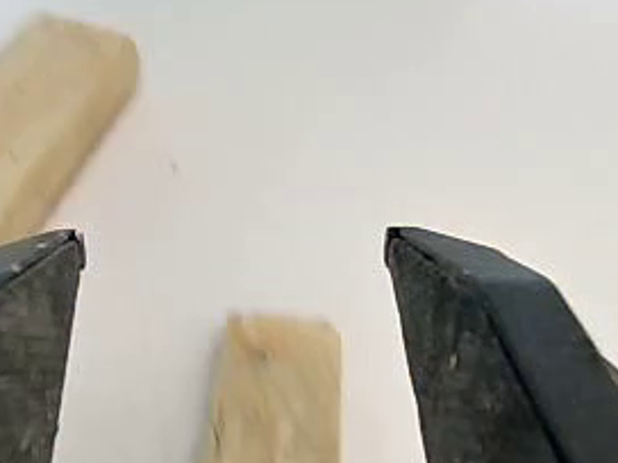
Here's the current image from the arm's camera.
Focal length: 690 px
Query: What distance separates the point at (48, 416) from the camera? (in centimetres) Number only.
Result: 8.6
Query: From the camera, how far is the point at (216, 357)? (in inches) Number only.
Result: 5.8
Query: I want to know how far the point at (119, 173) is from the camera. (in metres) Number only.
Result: 0.189
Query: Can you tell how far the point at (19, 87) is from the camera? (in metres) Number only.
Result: 0.176
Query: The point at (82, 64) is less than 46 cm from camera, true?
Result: yes
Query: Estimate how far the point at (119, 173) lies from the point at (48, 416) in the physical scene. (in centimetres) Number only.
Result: 11.3
